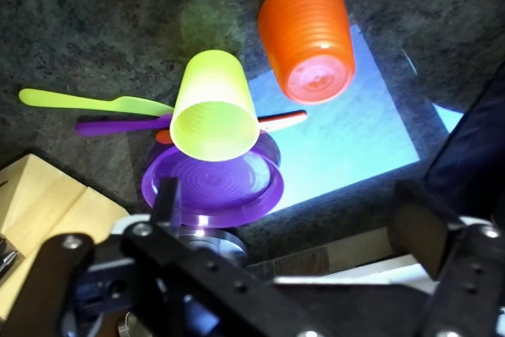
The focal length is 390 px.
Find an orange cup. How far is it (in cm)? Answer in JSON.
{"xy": [307, 43], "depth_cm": 28.3}
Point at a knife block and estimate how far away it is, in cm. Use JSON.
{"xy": [41, 199], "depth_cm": 46.5}
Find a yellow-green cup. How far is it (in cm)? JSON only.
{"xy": [216, 85], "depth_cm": 32.3}
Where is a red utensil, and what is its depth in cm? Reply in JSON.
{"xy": [285, 120], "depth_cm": 43.9}
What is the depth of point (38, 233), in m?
0.441
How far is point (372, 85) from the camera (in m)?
0.410
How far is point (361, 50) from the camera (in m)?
0.376
